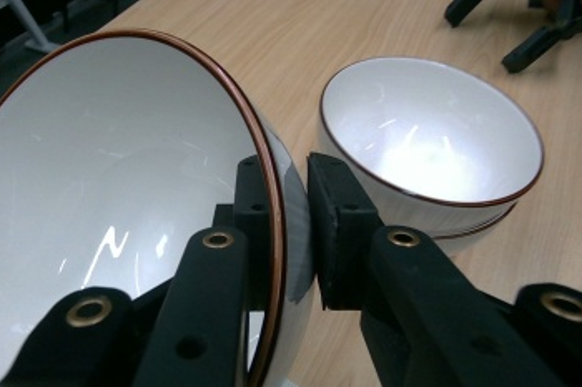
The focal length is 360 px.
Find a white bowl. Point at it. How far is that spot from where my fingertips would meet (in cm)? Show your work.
Where the fingertips would meet: at (283, 182), depth ≈ 10.8 cm
White bowl: at (459, 127), depth ≈ 21.0 cm
Forward = object depth - fingertip depth = 21.0 - 10.8 = 10.2 cm
Right of the fingertips ≈ 10.7 cm
Down from the fingertips ≈ -3.7 cm
Distance = √(forward² + right² + down²) = √(10.2² + 10.7² + (-3.7)²) = 15.2 cm
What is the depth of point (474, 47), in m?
0.372
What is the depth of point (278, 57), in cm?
40.7
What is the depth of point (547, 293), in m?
0.063
